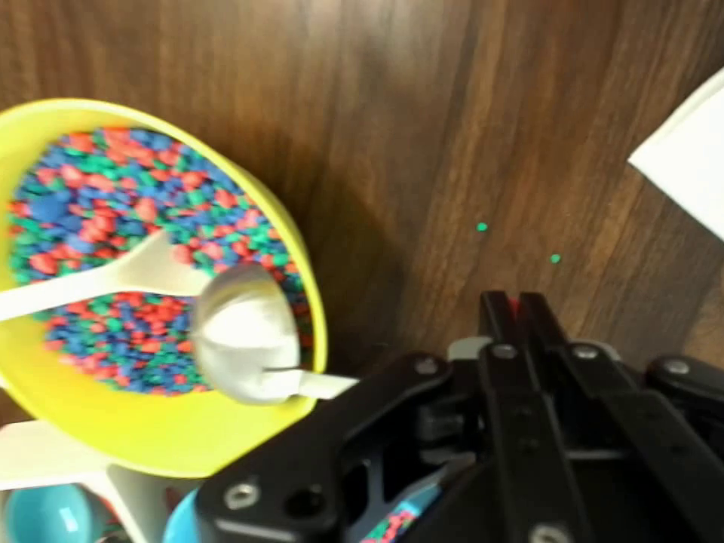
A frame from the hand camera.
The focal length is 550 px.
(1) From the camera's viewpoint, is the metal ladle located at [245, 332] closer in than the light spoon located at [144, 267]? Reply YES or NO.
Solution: YES.
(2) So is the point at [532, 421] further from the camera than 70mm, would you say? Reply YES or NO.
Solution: YES.
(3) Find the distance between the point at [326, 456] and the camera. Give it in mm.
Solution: 94mm.
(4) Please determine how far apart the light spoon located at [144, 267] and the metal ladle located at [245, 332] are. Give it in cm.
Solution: 7.3cm.
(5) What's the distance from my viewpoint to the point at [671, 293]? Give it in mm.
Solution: 246mm.
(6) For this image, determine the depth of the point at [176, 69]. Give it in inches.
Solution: 10.5in.
